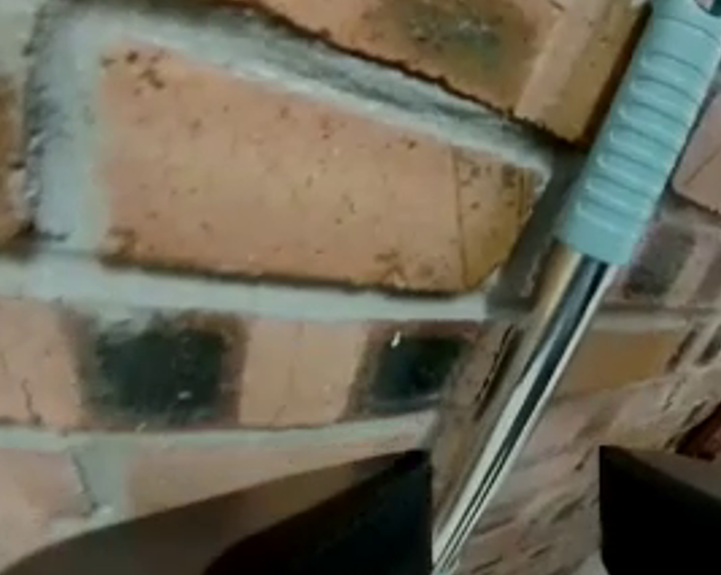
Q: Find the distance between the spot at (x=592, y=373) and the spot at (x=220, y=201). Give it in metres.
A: 0.194 m.
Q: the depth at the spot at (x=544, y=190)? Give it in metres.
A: 0.111 m.
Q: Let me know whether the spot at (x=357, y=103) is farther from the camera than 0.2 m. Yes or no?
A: No.
